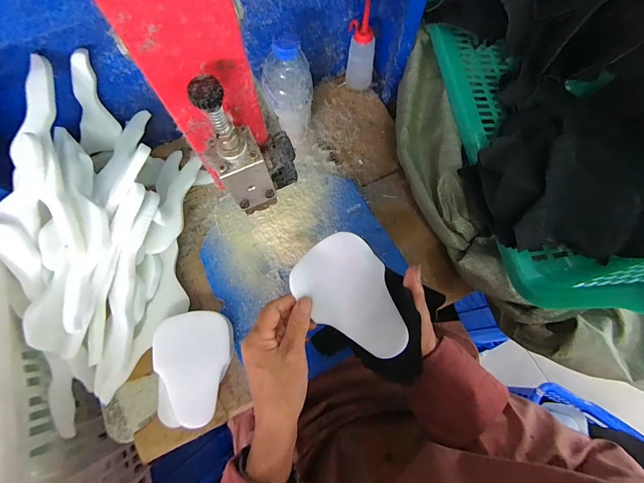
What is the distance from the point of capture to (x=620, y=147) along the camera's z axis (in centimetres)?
43.8

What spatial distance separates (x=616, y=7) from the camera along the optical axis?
0.433 metres

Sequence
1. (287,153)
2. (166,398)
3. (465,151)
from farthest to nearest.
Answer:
1. (465,151)
2. (166,398)
3. (287,153)

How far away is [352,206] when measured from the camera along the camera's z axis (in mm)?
546

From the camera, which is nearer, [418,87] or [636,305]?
[636,305]

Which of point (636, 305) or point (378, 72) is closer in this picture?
point (636, 305)

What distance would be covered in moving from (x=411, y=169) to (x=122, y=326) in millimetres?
491

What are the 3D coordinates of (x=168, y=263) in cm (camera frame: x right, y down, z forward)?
(-24.5, 3.5, 49.2)

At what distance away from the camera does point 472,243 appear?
49.0 centimetres

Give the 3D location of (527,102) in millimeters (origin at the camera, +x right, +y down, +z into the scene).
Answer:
(317, -217, 491)

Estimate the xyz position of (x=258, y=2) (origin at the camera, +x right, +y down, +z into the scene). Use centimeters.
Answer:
(-9.3, -35.1, 44.5)

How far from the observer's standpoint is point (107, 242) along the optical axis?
405mm

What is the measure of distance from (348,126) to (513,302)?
1.326 ft

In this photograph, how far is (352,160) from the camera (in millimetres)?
582

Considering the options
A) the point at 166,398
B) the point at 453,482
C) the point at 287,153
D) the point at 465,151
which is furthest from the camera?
the point at 465,151

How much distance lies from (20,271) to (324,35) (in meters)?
0.595

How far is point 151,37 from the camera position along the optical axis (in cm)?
14.9

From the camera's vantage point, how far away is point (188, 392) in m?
0.420

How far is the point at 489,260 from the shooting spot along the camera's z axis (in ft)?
1.527

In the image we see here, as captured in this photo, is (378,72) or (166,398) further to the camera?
(378,72)

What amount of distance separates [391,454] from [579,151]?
1.505ft

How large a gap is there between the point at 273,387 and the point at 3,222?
1.414 feet

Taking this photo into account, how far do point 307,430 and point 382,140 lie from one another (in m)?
0.513
